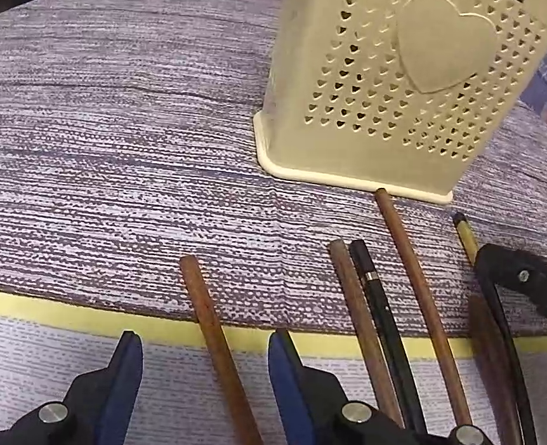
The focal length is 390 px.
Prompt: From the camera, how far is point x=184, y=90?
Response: From where the picture was taken, point x=184, y=90 is about 25.0 centimetres away.

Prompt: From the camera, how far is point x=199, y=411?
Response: From where the picture was taken, point x=199, y=411 is about 12.1 centimetres away.

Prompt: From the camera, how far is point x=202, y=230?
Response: From where the picture was taken, point x=202, y=230 is about 17.5 centimetres away.

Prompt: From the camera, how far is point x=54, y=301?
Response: From where the picture was taken, point x=54, y=301 is about 13.1 centimetres away.

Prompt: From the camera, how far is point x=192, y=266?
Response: From where the picture was taken, point x=192, y=266 is about 15.8 centimetres away.

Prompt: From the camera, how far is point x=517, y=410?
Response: From where the picture was taken, point x=517, y=410 is about 14.2 centimetres away.

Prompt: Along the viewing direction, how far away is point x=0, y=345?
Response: The scene depth at point x=0, y=345 is 11.2 centimetres.

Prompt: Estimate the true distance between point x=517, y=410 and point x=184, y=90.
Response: Point x=517, y=410 and point x=184, y=90 are 27.2 centimetres apart.

